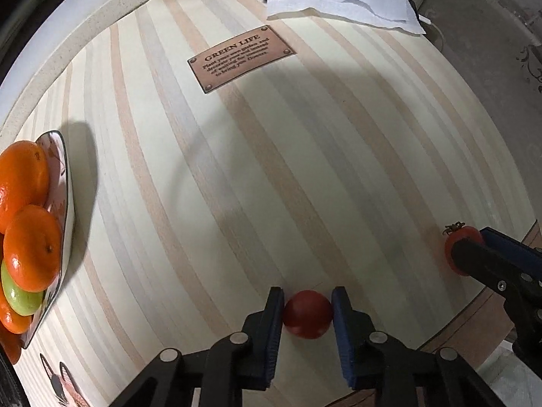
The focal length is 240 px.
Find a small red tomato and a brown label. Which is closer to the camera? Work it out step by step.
Small red tomato: pixel (306, 313), depth ≈ 10.9 cm
Brown label: pixel (242, 59), depth ≈ 13.3 cm
Comparison: 10.9 < 13.3
Closer: small red tomato
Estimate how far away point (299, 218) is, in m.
0.132
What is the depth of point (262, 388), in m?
0.064
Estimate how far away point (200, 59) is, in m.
0.131
